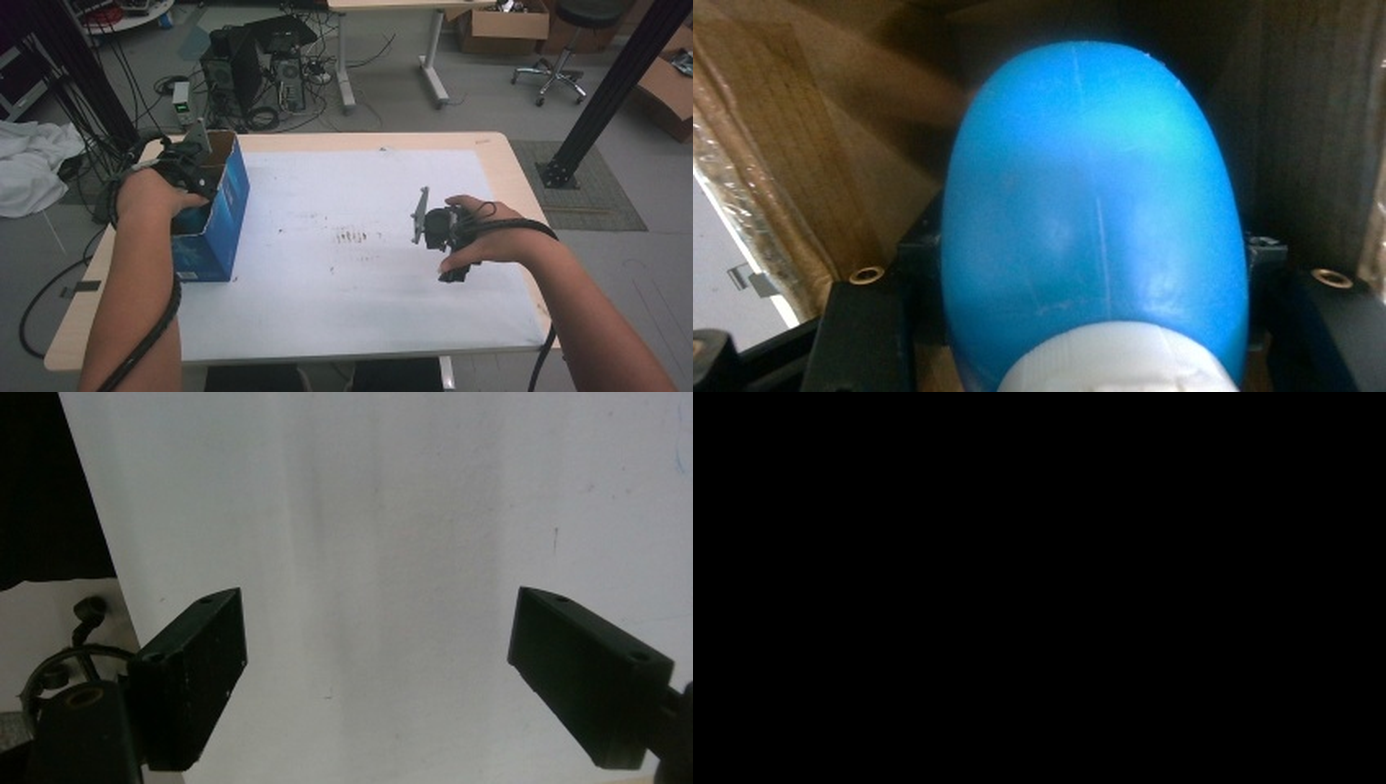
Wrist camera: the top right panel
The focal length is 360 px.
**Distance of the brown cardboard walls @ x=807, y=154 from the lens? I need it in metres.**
Somewhere near 0.068 m.

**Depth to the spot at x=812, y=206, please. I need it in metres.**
Roughly 0.067 m from the viewpoint.

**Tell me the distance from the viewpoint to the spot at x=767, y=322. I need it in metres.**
Around 0.308 m.

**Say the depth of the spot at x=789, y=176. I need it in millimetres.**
Its depth is about 62 mm.

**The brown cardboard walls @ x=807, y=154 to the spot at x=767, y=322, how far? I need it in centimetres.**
It comes to 33.2 cm.

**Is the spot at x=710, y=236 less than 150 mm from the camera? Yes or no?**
No

